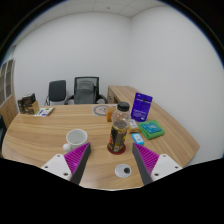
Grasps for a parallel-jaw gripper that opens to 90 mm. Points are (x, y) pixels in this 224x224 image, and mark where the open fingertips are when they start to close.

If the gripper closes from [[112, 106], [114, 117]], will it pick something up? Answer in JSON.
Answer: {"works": false, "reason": "slips"}

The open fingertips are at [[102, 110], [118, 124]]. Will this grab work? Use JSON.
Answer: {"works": false, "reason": "misses"}

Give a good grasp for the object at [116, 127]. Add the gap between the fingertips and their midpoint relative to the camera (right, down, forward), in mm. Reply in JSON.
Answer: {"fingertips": [[115, 106], [132, 117]], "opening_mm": 84, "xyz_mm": [38, 2, 300]}

